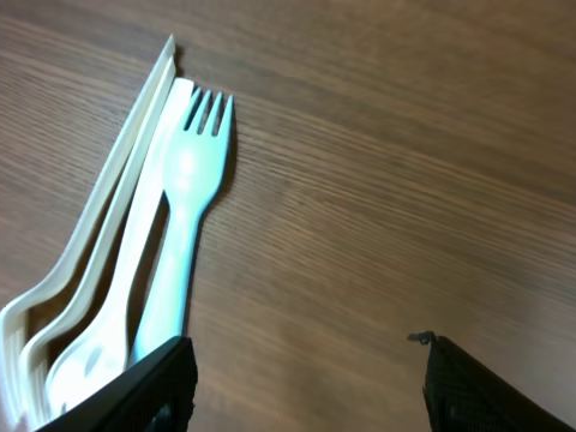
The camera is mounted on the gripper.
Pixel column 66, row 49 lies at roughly 183 millimetres from the camera.
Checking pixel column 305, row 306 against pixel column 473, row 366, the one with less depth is pixel column 473, row 366.
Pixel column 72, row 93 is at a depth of 181 millimetres.
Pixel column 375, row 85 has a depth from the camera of 177 millimetres.
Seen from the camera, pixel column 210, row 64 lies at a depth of 180 millimetres.
